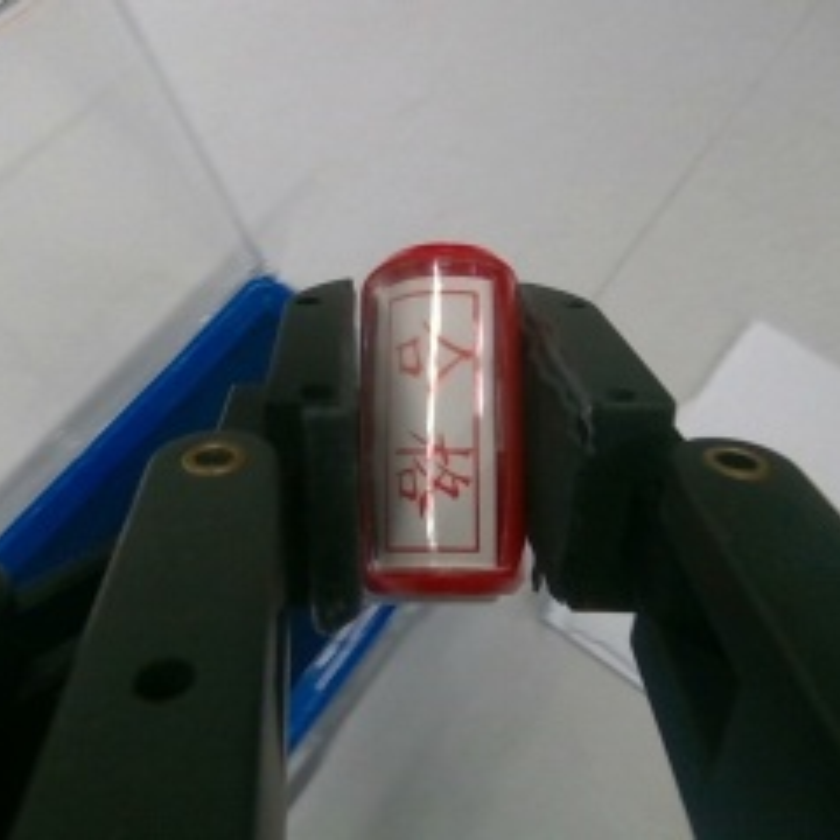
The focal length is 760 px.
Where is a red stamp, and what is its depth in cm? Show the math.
Location: (439, 428)
Edge pixels: (442, 246), (442, 596)
Apparent span = 596 - 246 = 350 px
Actual span: about 4.8 cm
Distance = focal length * actual span / apparent span = 760 * 4.8 / 350 = 10.4 cm
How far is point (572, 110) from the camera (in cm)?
25.1
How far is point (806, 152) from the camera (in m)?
0.25
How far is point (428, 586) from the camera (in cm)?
9.9
